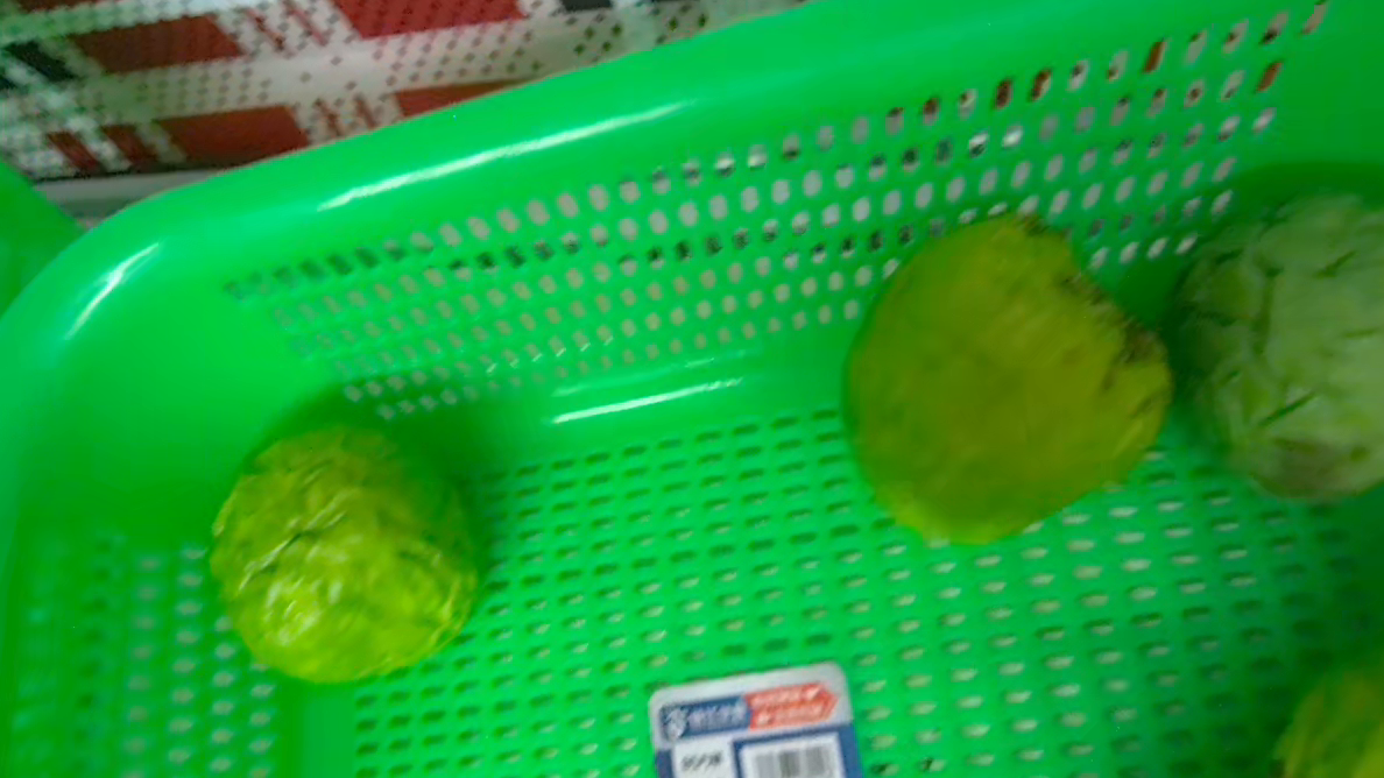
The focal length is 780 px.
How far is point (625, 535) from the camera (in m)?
0.236
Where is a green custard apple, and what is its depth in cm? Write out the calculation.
Position in the image: (1005, 375)
Edge pixels: (890, 279), (1085, 493)
Span in pixels = sqrt((1085 - 890)**2 + (493 - 279)**2) = 290 px
True span ~ 6.0 cm
Distance from the camera = focal length * true span / span in pixels = 780 * 6.0 / 290 = 16.1 cm
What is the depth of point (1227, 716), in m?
0.189
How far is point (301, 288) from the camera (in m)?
0.196
